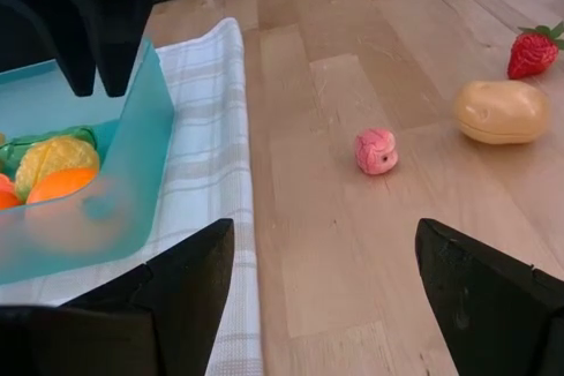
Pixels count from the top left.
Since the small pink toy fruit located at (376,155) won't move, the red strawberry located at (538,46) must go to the left in the image to meet it.
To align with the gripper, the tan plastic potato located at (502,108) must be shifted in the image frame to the left.
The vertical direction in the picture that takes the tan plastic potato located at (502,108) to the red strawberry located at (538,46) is up.
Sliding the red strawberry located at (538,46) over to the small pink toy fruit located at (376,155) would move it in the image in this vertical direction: down.
